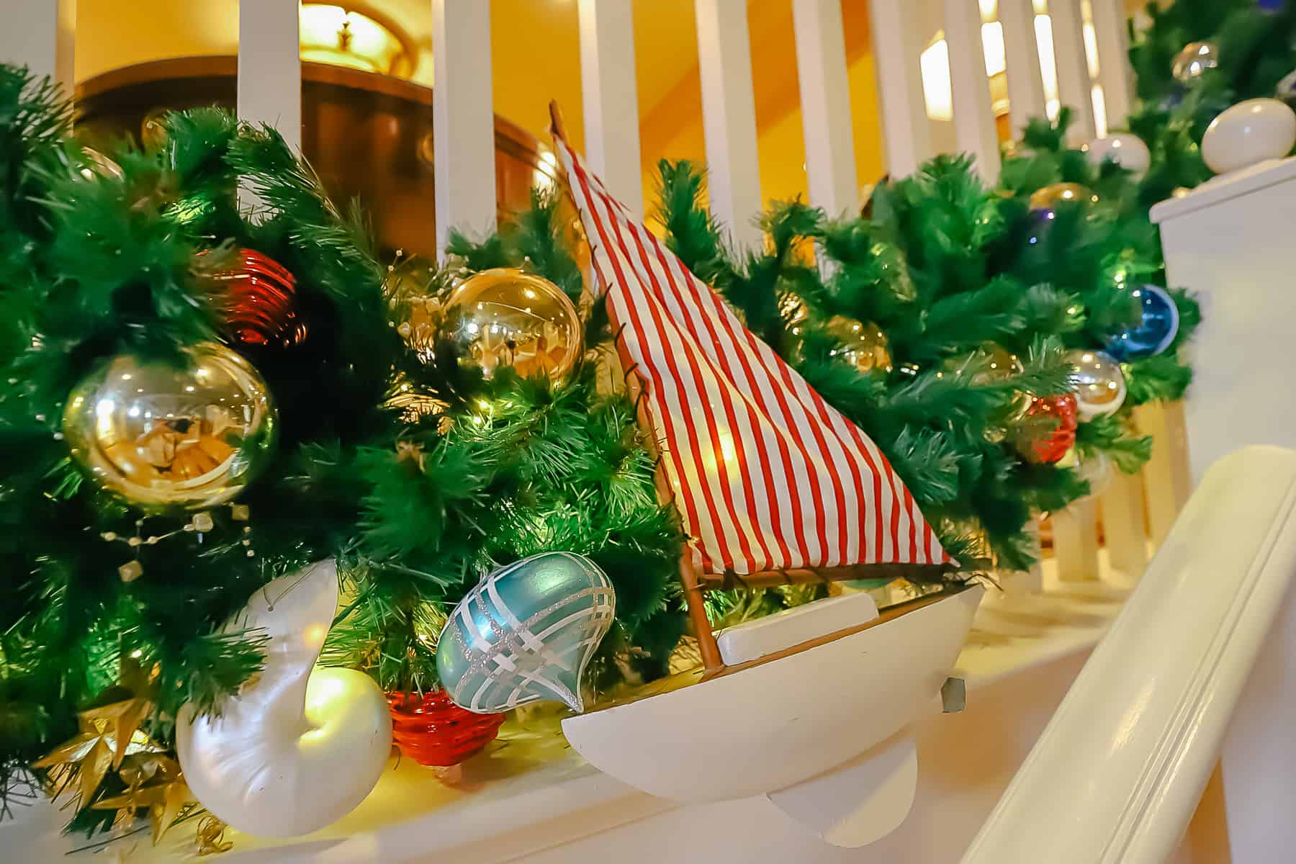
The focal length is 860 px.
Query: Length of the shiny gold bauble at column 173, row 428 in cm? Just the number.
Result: 8.8
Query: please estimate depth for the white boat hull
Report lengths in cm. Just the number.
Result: 42.6
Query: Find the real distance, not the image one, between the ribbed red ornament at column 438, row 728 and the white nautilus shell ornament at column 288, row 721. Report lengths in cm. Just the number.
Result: 11.6
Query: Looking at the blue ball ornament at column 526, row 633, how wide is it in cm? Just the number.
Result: 7.7
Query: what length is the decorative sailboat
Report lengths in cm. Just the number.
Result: 45.7
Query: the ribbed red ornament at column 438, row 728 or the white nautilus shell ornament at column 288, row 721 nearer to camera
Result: white nautilus shell ornament
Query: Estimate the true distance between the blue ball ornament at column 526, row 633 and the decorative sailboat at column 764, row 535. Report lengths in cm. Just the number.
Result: 15.9
